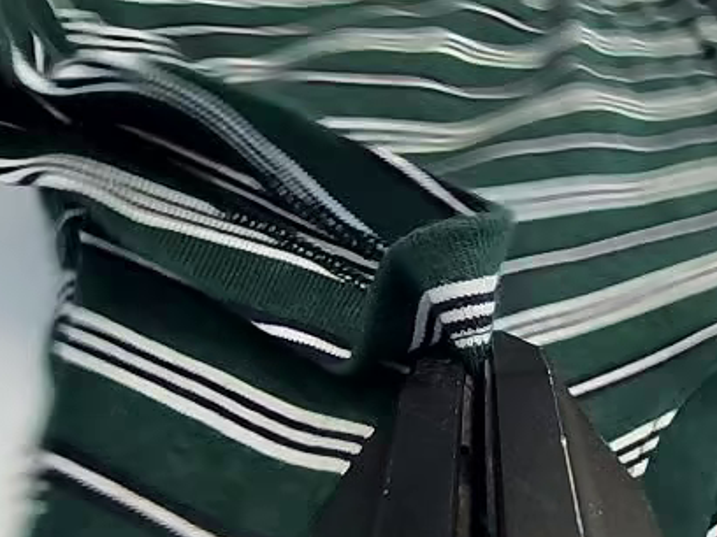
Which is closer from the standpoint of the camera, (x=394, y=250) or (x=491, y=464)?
(x=491, y=464)

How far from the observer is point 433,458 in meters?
0.061

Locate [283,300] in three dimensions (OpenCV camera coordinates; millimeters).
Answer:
(-15, 7, 113)

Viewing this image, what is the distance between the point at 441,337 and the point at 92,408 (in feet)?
0.269

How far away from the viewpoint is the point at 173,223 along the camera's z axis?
0.119 meters

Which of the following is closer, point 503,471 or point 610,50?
point 503,471

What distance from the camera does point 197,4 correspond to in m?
0.205

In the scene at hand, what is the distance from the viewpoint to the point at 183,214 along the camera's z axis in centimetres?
11.9

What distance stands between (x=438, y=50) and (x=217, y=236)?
0.133 m

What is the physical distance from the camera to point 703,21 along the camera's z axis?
26.4cm

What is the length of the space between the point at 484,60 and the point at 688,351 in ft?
0.429

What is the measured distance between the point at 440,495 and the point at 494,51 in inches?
7.72

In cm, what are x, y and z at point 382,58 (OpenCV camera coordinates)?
(1.0, -7.7, 20.9)

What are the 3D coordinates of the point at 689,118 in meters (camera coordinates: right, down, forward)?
(0.146, -0.067, 0.227)

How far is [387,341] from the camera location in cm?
8.9

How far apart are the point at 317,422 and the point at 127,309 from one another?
0.049m

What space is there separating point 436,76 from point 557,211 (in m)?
0.069

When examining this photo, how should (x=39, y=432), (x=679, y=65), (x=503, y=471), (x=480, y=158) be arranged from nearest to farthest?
(x=503, y=471) → (x=39, y=432) → (x=480, y=158) → (x=679, y=65)

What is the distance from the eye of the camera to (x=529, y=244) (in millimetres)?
161

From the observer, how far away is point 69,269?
0.133 meters

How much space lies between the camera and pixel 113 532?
10.9cm

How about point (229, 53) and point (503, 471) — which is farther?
point (229, 53)

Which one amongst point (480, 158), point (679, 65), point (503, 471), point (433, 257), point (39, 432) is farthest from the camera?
point (679, 65)
